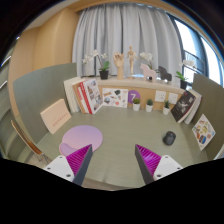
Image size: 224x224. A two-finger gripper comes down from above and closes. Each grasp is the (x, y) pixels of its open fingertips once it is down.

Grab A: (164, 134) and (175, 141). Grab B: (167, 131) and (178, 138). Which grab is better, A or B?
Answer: A

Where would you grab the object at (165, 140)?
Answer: [[163, 135], [175, 142]]

